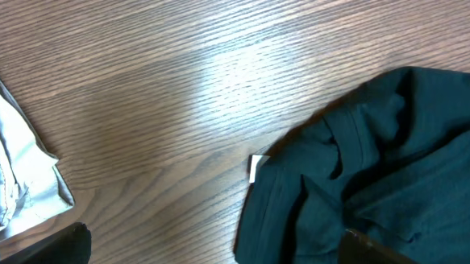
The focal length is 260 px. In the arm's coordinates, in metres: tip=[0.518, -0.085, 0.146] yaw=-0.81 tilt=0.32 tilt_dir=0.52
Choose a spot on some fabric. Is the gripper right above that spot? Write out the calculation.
Fabric: at (370, 174)
Where the gripper would land: (202, 157)
Gap right in the picture ~ 0.152 m
Gap up in the picture ~ -0.010 m
Picture right, in the arm's axes = (cos(yaw), sin(yaw)) = (cos(-0.81), sin(-0.81)) = (0.689, -0.724)
Picture up, in the arm's axes = (-sin(yaw), cos(yaw)) = (0.724, 0.689)
Move = gap right * picture right + gap up * picture up = 0.152 * (0.689, -0.724) + (-0.010) * (0.724, 0.689) = (0.097, -0.117) m
Target = tip + move = (0.518, -0.085) + (0.097, -0.117) = (0.615, -0.202) m
Length of the move = sqrt(0.097**2 + (-0.117)**2) = 0.152 m
Lined up (within 0.02 m)? 0.152 >= 0.02, so no
